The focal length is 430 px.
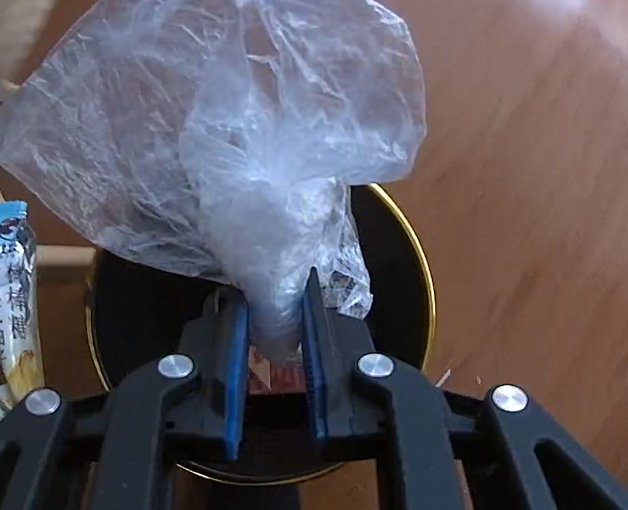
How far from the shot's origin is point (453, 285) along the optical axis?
523mm

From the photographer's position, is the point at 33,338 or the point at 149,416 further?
the point at 33,338

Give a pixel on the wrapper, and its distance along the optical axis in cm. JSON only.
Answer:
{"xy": [10, 283], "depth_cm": 11.6}

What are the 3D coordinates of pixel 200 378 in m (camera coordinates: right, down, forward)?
(-0.021, 0.024, 0.078)

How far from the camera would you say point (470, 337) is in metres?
0.51

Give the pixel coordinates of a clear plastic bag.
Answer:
(217, 100)

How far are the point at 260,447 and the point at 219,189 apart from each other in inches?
11.19

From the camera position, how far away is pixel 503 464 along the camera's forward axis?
0.06m

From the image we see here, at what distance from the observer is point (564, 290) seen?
20.19 inches

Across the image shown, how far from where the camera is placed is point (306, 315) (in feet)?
0.33

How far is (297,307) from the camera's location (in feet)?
0.36

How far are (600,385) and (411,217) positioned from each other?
373 millimetres

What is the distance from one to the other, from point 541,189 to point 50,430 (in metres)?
0.60

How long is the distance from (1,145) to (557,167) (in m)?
0.62

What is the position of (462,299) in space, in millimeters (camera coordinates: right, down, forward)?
(186, 60, 520)

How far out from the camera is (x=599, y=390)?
490mm

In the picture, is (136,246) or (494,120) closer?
(136,246)

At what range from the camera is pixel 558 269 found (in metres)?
0.52

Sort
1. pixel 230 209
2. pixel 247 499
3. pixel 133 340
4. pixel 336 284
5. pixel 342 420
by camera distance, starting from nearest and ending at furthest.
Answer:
pixel 342 420, pixel 230 209, pixel 336 284, pixel 133 340, pixel 247 499
